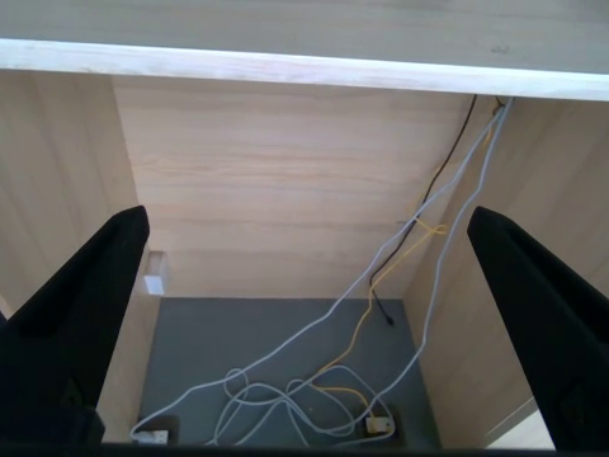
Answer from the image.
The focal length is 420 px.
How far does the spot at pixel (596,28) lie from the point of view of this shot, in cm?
34.8 cm
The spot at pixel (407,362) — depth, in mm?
1174 mm
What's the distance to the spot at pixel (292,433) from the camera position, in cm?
102.7 cm
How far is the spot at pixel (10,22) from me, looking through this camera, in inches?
9.4 in
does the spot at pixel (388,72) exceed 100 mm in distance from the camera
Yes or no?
Yes
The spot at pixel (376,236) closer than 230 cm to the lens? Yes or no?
Yes
